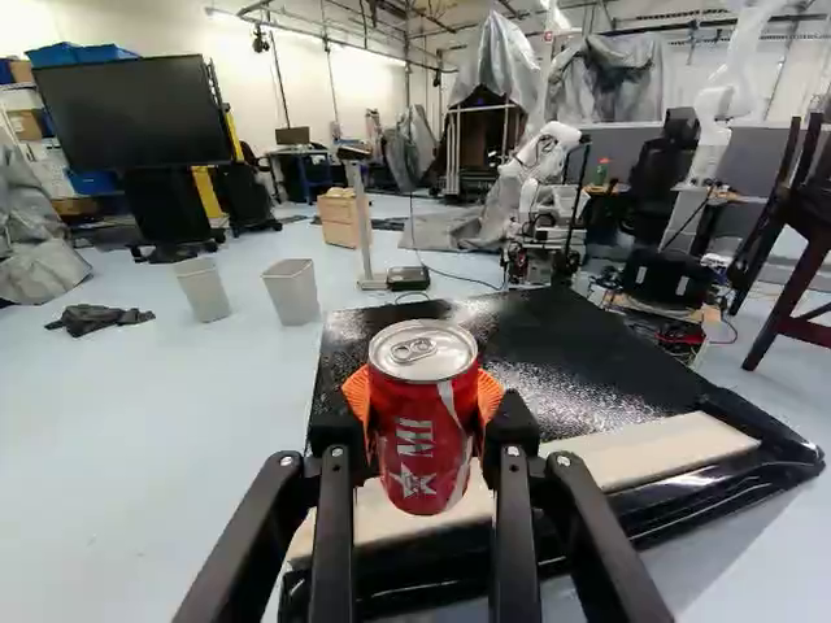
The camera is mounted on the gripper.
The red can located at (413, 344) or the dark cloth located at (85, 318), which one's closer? The red can.
